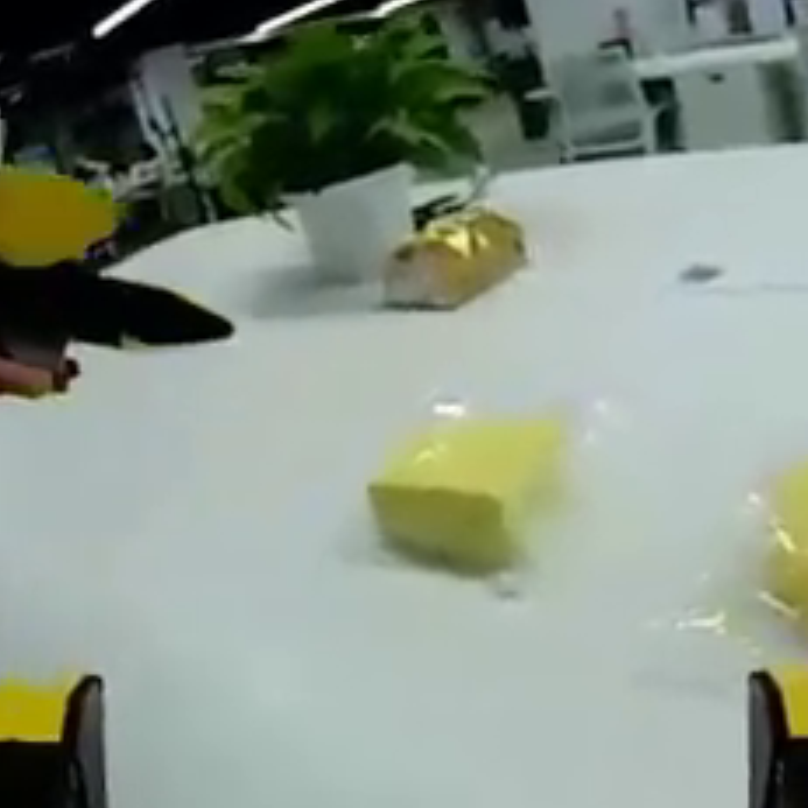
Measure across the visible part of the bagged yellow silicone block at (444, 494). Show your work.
Physical size ≈ 9.3 cm
Edges: (369, 494), (547, 494)
Size in the image = 547 − 369 = 178 px
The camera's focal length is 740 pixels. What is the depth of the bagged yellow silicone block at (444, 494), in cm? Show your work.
Distance = focal length × physical size / size in the image = 740 × 9.3 / 178 = 38.7 cm
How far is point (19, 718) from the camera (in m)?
0.085
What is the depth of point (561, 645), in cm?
29.2
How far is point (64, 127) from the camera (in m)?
5.119
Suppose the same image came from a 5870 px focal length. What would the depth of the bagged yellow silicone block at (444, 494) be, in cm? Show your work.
Distance = focal length × physical size / size in the image = 5870 × 9.3 / 178 = 306.7 cm
